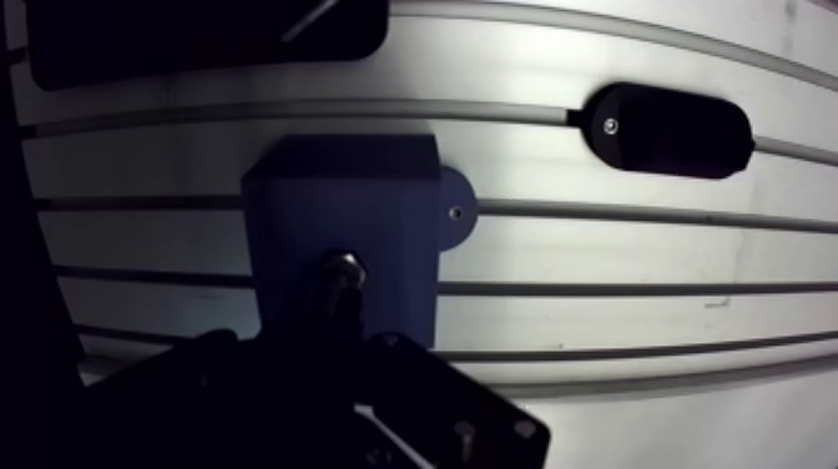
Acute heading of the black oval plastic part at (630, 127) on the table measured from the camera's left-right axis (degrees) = 2
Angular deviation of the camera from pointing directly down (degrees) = 25
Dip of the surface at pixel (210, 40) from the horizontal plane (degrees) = 5
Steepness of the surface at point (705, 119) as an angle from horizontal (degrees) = 63
